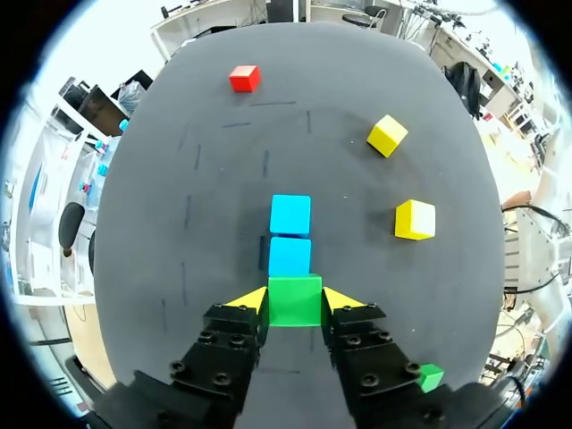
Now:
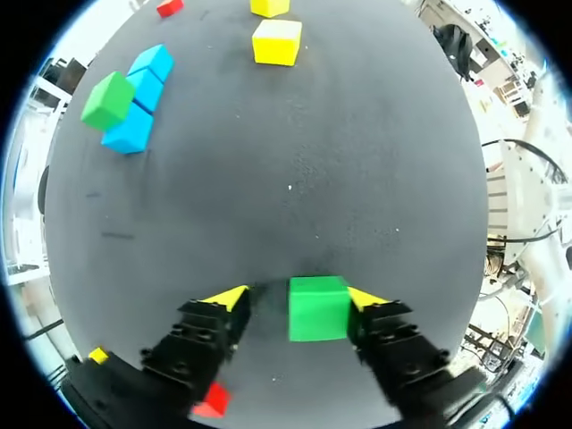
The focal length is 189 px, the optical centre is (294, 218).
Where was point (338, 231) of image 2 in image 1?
[429, 344]
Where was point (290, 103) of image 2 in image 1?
[416, 277]
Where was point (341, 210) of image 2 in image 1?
[432, 334]
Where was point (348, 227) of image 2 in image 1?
[433, 341]
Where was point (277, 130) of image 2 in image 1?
[410, 299]
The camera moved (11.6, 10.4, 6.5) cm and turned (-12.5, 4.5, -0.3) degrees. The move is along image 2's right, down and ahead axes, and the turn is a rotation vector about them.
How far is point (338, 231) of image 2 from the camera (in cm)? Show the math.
Match in image 1: (429, 344)
Lens distortion: too large to triangulate
Depth ~ 11.3 cm
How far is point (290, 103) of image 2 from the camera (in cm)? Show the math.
Match in image 1: (416, 277)
Lens distortion: too large to triangulate
Depth ~ 11.2 cm
